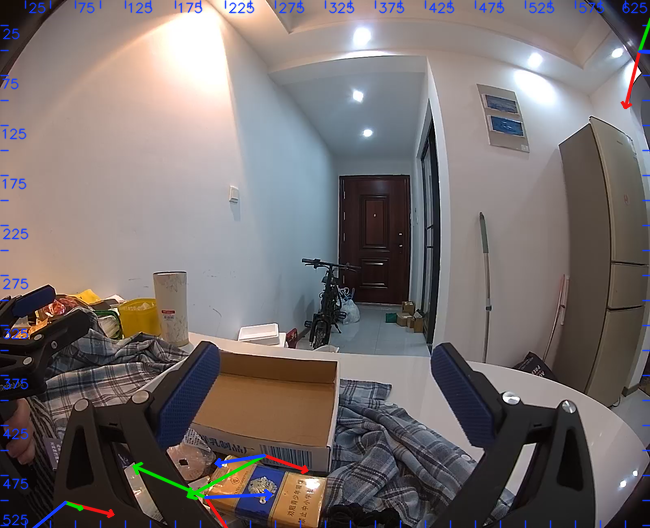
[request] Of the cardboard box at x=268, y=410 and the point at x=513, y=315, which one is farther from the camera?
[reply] The point at x=513, y=315.
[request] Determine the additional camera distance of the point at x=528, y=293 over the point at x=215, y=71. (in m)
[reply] 0.187 m.
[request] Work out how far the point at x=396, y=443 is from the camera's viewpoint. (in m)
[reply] 0.212 m or so.
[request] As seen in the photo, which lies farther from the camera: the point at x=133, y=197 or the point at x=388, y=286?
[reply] The point at x=388, y=286, by depth.
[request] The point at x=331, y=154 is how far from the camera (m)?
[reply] 3.641 m.
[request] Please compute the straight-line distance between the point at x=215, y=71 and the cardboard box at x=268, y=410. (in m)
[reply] Close to 1.616 m.
